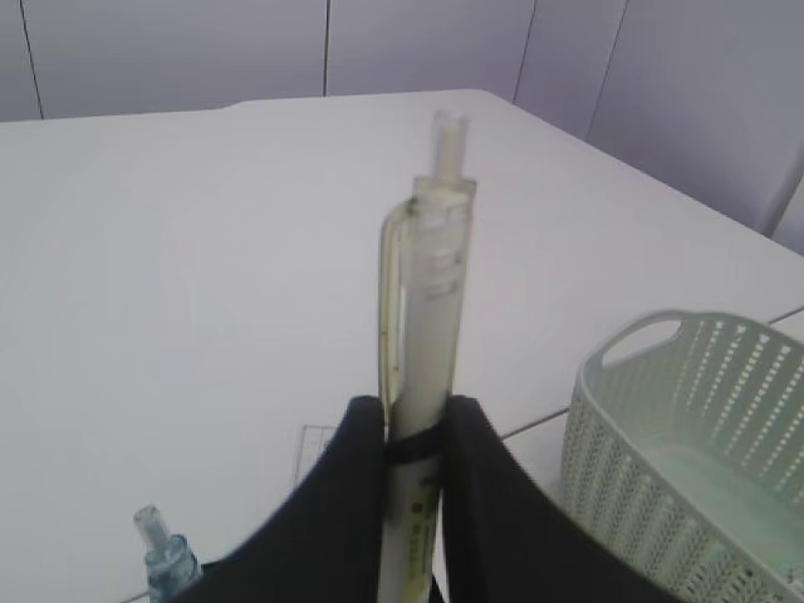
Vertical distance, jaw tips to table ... 18 centimetres
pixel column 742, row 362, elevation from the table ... 7 centimetres
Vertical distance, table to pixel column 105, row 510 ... 0 centimetres
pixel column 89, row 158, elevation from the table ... 0 centimetres
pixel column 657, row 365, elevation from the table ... 6 centimetres
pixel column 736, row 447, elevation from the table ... 2 centimetres
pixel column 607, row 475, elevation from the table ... 7 centimetres
